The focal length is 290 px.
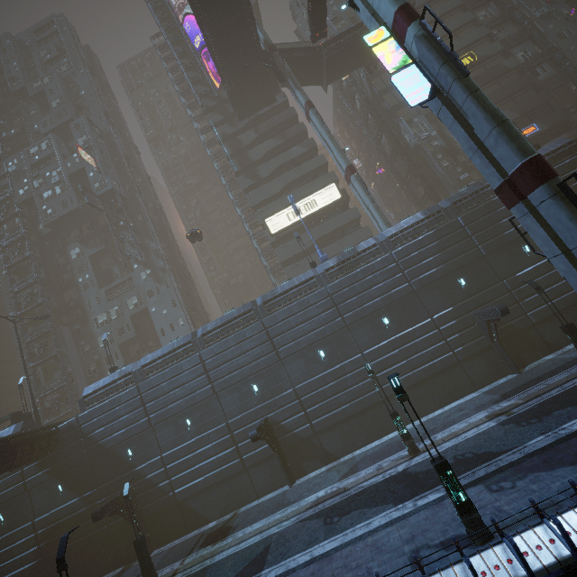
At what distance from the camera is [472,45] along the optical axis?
3738cm

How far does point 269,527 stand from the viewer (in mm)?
16641

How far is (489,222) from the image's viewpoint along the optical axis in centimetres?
2297

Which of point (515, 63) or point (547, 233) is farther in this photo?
point (515, 63)

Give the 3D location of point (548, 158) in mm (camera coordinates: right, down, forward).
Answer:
(21398, -10718, 23734)

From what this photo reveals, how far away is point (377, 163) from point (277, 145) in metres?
19.2

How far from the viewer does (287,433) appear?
72.5 feet

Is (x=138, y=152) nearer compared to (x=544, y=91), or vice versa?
(x=544, y=91)

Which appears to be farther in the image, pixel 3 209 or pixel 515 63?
pixel 3 209

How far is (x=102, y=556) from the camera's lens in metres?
22.4

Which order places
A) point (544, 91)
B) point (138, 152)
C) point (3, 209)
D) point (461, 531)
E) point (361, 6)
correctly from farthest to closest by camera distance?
point (138, 152) > point (3, 209) > point (544, 91) > point (361, 6) > point (461, 531)

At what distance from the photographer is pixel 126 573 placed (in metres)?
20.3

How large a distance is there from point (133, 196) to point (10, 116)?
32.3 m

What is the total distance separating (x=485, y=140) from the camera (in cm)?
1188

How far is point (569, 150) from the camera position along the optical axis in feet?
77.5

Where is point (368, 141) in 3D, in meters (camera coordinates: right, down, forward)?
(13.56, -24.90, 49.03)

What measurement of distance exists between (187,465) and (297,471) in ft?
28.6

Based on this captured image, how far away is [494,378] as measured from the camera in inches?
826

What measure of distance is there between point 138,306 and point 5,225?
1067 inches

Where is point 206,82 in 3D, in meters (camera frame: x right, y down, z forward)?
(-12.72, -31.78, 44.50)

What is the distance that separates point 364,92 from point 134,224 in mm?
39213

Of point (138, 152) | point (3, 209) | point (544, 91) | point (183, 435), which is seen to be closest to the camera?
point (183, 435)

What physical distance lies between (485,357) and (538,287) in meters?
6.52
